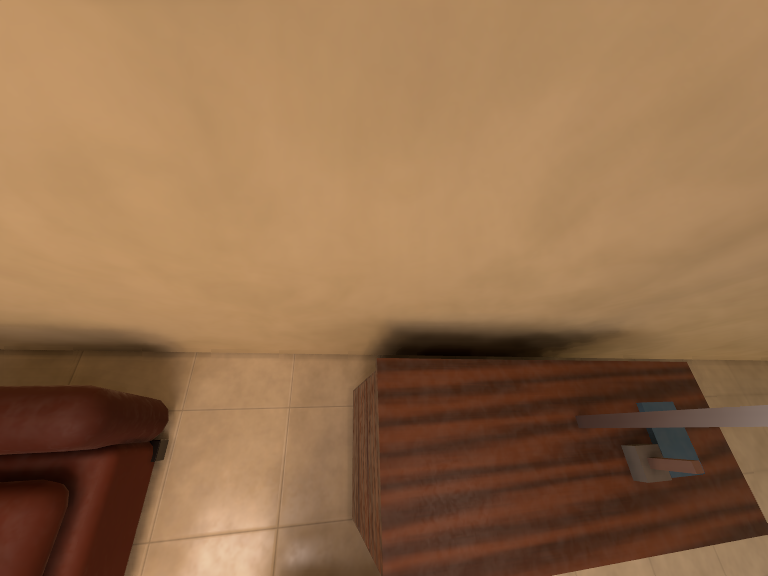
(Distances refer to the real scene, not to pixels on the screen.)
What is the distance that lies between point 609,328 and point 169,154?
2.163 m

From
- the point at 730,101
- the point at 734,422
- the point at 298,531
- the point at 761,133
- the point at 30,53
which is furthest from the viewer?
the point at 298,531

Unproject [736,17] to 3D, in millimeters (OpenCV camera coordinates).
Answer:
(476, -365, 385)

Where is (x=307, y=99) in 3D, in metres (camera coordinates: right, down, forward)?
(-0.123, -0.303, 0.458)

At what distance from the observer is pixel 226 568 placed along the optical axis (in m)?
1.426

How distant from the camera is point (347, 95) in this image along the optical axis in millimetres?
455

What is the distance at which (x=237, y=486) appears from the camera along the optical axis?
5.166ft

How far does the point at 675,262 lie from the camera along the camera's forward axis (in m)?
0.998

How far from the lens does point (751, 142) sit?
0.565 metres

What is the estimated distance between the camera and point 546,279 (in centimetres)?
107.8

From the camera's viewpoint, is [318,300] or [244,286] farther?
[318,300]

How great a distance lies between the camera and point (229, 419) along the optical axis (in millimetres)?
1701

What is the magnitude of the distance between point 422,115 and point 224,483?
1983 millimetres

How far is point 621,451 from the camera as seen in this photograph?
1244 millimetres

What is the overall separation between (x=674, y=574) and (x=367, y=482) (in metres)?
2.347

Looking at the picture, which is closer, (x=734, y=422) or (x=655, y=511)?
(x=734, y=422)

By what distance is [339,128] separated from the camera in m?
0.504

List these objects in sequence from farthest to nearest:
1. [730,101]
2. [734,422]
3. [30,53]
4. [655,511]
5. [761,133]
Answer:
[655,511] > [734,422] > [761,133] > [730,101] > [30,53]

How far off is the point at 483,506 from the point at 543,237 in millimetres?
961

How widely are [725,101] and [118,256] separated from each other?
1.420m

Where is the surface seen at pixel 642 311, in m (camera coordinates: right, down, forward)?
(1.316, 0.120, 1.451)

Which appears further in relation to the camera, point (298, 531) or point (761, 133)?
point (298, 531)

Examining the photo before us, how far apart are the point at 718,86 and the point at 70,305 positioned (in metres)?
1.932
